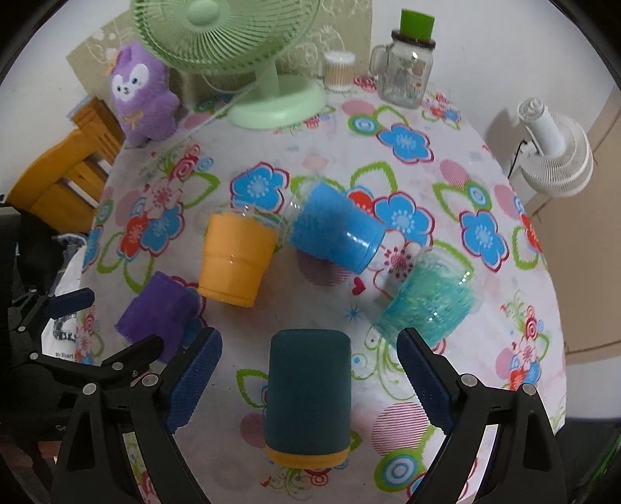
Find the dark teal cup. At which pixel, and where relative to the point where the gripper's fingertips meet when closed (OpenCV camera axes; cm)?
(308, 392), offset (-0.1, 5.3, 2.2)

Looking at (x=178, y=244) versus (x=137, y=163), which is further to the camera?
(x=137, y=163)

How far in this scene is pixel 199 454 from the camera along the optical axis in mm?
172

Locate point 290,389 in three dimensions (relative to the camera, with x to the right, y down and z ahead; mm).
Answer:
(-13, 88, 154)

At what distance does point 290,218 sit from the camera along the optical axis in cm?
19.1

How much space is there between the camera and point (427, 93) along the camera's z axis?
1.161ft

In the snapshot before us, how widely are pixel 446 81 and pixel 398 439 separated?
27.35 inches

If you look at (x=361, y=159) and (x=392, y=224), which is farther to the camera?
(x=361, y=159)

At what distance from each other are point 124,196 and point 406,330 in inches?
17.03

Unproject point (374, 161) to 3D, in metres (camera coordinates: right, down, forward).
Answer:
(0.086, -0.137, 0.284)

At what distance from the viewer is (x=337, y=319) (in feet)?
0.717

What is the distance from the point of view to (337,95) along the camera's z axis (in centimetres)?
34.6

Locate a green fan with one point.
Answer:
(248, 58)

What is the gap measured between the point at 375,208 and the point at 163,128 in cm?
39.5

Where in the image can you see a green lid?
(417,25)

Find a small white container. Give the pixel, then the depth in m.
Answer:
[339, 71], 0.314 m

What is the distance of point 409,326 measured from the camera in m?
0.161

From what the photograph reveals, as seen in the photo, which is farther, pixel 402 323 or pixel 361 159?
pixel 361 159

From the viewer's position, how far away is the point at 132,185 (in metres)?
0.307

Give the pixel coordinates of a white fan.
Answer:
(555,154)

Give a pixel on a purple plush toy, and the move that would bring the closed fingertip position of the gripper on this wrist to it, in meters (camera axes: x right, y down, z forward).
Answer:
(142, 97), offset (-0.283, -0.322, 0.123)

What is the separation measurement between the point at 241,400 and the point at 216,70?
0.370 metres

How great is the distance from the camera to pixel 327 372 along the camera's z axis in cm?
15.8
